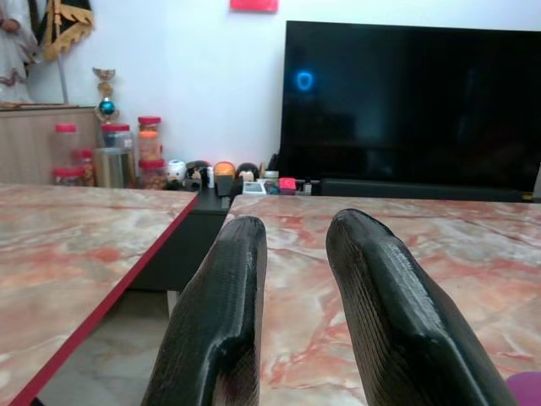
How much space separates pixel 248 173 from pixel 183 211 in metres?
0.771

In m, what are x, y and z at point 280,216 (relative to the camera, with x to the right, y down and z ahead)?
(0.015, 0.025, 0.709)

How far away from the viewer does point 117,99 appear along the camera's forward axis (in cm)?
151.0

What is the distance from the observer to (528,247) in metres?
0.584

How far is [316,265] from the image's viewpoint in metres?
0.496

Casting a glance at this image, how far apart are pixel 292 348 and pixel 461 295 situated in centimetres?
24.0

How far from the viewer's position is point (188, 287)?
69mm

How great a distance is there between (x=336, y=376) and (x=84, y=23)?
1663mm

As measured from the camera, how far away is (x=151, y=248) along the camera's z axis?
1.781 feet

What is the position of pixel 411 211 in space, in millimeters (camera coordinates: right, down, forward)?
(315, 18, 778)

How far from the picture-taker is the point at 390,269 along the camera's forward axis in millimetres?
68

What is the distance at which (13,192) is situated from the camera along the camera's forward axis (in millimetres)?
846

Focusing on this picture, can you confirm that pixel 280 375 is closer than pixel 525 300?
Yes

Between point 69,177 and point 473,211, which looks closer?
point 473,211

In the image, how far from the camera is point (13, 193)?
0.839m

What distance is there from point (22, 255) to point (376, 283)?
0.579m

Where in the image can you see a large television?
(415,101)
